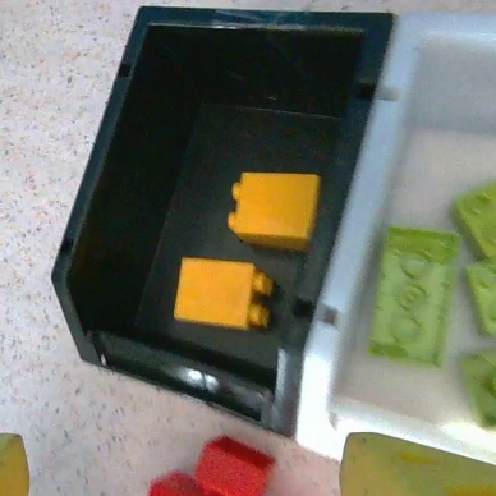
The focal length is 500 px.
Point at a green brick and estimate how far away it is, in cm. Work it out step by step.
Location: (413, 299)
Opposite edges: (404, 362), (423, 231)
Apparent size = sqrt((423 - 404)^2 + (362 - 231)^2) = 132 px
True size ≈ 6.3 cm
Depth = focal length * true size / apparent size = 500 * 6.3 / 132 = 23.9 cm
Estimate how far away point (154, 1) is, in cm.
34.1
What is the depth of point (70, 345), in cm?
31.6
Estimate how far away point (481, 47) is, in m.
0.187
